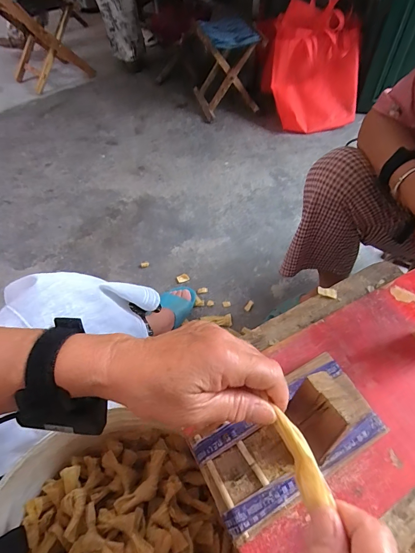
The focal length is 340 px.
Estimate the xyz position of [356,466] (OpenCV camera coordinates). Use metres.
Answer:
(0.133, 0.170, 0.301)

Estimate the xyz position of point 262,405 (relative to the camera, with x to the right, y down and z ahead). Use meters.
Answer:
(0.039, 0.091, 0.238)

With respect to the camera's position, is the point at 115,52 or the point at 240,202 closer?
the point at 240,202

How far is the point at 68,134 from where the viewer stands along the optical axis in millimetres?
1388

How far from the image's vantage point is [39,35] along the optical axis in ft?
4.610

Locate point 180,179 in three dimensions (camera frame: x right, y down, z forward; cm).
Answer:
(-10.2, -36.6, 126.4)

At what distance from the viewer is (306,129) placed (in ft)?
4.736

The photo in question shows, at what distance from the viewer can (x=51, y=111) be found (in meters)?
1.504

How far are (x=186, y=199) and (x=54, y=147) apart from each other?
2.013ft

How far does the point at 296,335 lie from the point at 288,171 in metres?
1.032

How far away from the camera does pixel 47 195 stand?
1.188 m

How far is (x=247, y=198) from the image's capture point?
1200 millimetres

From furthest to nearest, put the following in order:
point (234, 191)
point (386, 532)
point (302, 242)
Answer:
point (234, 191)
point (302, 242)
point (386, 532)

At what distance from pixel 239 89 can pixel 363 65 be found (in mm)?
565

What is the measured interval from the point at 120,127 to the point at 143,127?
0.332 feet

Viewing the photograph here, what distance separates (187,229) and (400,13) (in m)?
1.173

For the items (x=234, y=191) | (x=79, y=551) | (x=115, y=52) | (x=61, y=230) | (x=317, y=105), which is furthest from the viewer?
(x=115, y=52)

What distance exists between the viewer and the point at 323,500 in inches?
8.02

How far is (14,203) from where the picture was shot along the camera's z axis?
1.155m

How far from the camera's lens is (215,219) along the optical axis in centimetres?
112.7

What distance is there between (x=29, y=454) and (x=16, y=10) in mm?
1666

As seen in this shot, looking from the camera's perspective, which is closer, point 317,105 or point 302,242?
point 302,242
